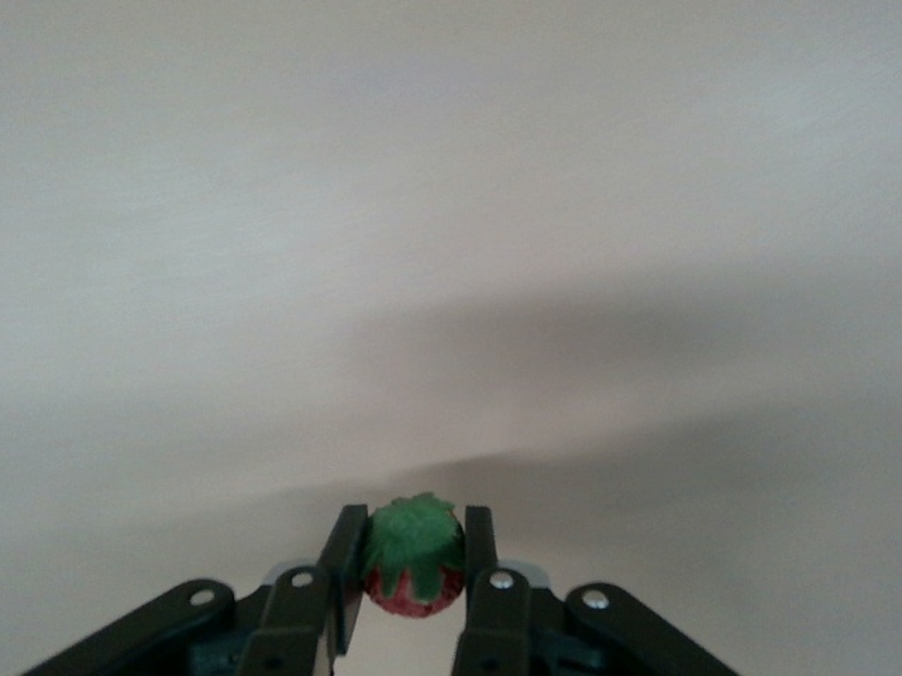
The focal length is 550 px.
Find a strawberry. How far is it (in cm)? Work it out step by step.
Position in the image: (415, 535)
Opposite edges: (413, 497), (413, 616)
Span in the image = 616 − 497 = 119 px
Actual span ≈ 3.0 cm
Distance from the camera = focal length × actual span / span in the image = 550 × 3.0 / 119 = 13.9 cm
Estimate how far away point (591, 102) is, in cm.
19.2
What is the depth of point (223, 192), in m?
0.198
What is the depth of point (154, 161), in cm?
19.7
